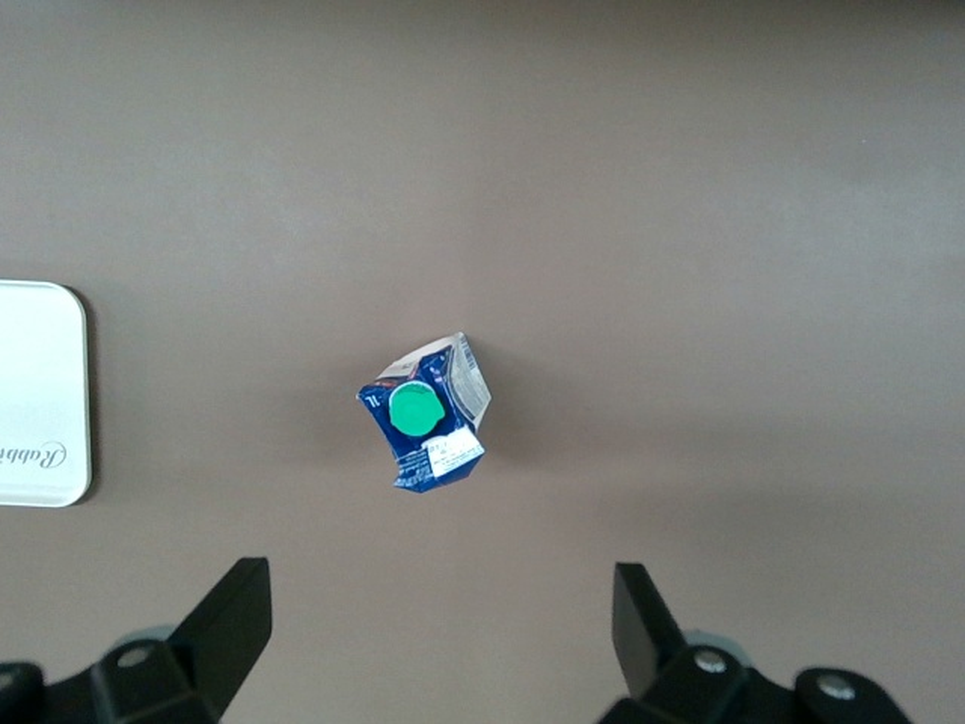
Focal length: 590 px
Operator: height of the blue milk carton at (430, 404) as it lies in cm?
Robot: Approximately 18 centimeters.
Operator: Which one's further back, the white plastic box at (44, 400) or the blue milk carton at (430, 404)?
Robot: The white plastic box.
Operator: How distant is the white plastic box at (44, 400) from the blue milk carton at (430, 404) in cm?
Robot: Approximately 43 centimeters.
